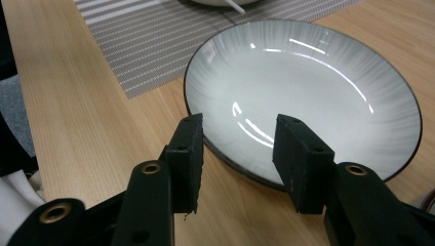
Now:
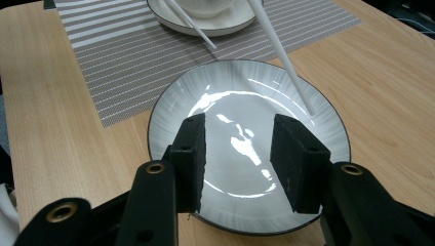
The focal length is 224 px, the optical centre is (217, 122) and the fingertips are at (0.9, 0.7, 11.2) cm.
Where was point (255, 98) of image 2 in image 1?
[293, 60]
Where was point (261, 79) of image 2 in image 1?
[297, 39]
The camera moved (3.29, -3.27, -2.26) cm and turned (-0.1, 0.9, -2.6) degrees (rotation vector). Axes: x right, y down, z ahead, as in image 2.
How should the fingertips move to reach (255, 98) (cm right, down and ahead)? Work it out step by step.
Match in image 1: (293, 60)
Lens distortion: small
With the camera's turn undone = (293, 60) rotated by (0.1, -0.9, 2.6) degrees = (292, 63)
Disparity in x = 292 - 255 = 37 px
Pixels from centre = 292 - 217 = 75 px
Depth = (focal length × move right - pixels from centre × move ahead) / disparity = (224 × 3.29 - 75 × (-2.26)) / 37 = (736.96 - (-169.5)) / 37 = 906.46 / 37 = 24.5 cm
Right of the camera = (x - centre x) × depth / focal length = (255 - 217) × 24.5 / 224 = 4.2 cm
Down from the camera = (y - centre y) × depth / focal length = (98 - 122) × 24.5 / 224 = -2.6 cm
Offset = (right, down, depth) - fingertips = (4.2, -2.6, 24.5) - (0.9, 0.7, 11.2) = (3.3, -3.3, 13.3) cm
Between the fingers? no
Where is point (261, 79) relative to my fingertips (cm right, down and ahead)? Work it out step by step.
Match in image 1: (297, 39)
Lens distortion: small
With the camera's turn undone = (297, 39) rotated by (0.1, -0.9, 2.6) degrees = (297, 43)
Disparity in x = 297 - 261 = 36 px
Pixels from centre = 297 - 217 = 80 px
Depth = (focal length × move right - pixels from centre × move ahead) / disparity = (224 × 3.29 - 80 × (-2.26)) / 36 = (736.96 - (-180.8)) / 36 = 917.76 / 36 = 25.5 cm
Right of the camera = (x - centre x) × depth / focal length = (261 - 217) × 25.5 / 224 = 5.0 cm
Down from the camera = (y - centre y) × depth / focal length = (79 - 122) × 25.5 / 224 = -4.9 cm
Offset = (right, down, depth) - fingertips = (5.0, -4.9, 25.5) - (0.9, 0.7, 11.2) = (4.1, -5.6, 14.3) cm
Between the fingers? no
